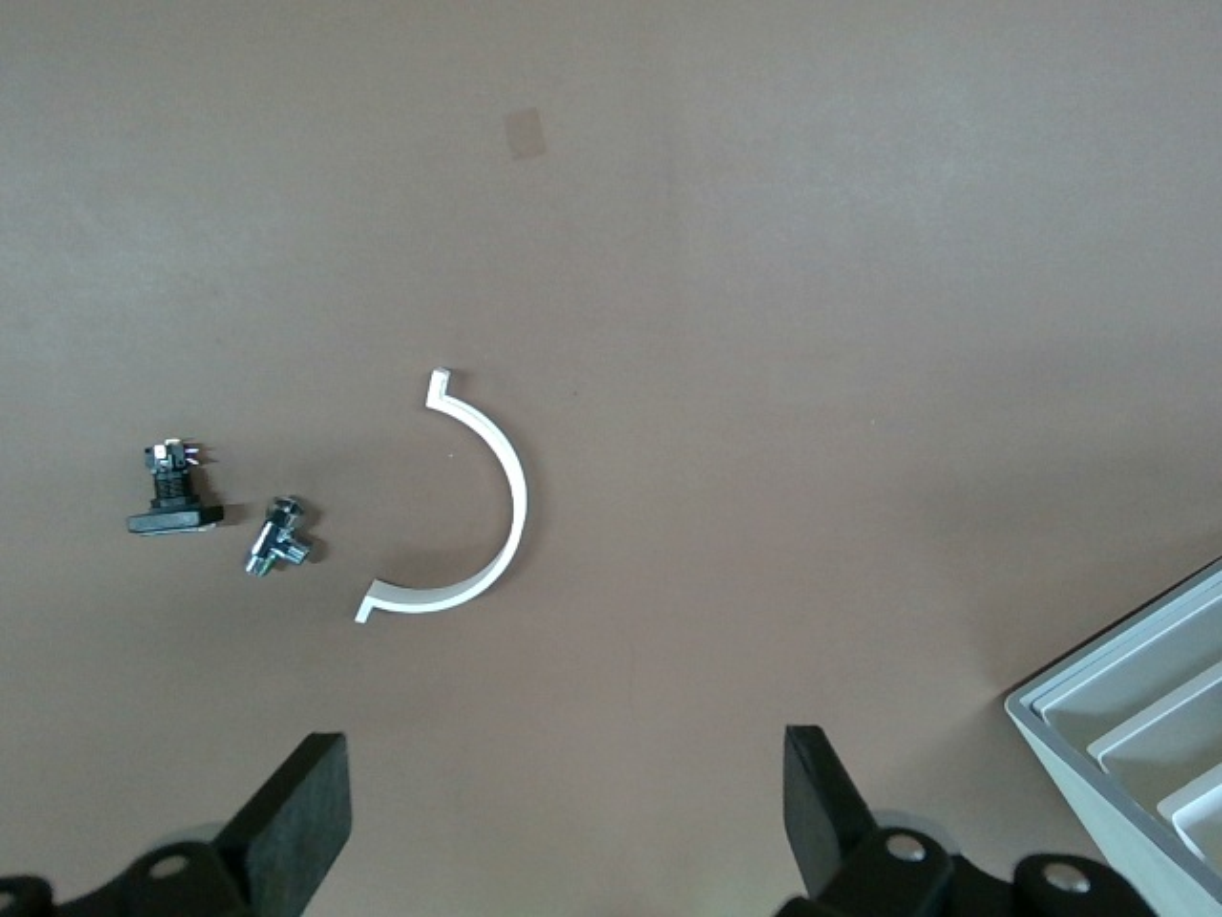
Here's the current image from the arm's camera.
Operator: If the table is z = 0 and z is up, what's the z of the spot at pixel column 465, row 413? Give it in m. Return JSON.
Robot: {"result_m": 0.017}
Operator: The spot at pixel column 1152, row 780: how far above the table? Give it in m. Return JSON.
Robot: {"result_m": 0.115}
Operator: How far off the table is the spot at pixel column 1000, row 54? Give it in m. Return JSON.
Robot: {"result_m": 0.000}
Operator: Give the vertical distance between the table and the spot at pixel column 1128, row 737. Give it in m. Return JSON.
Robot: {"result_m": 0.095}
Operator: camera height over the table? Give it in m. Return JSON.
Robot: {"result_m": 0.523}
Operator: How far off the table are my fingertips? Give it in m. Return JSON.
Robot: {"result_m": 0.377}
